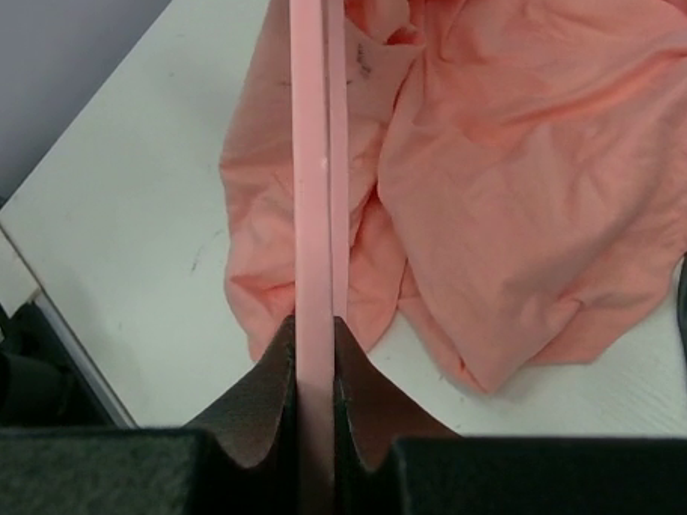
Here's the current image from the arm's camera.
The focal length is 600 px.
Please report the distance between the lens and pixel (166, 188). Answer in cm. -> about 51.8 cm
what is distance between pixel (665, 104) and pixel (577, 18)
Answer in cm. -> about 10.7 cm
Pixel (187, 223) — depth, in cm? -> about 49.3 cm
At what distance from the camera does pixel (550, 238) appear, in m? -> about 0.321 m
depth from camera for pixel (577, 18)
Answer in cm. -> about 39.2 cm
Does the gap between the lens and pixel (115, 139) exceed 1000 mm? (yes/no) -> no
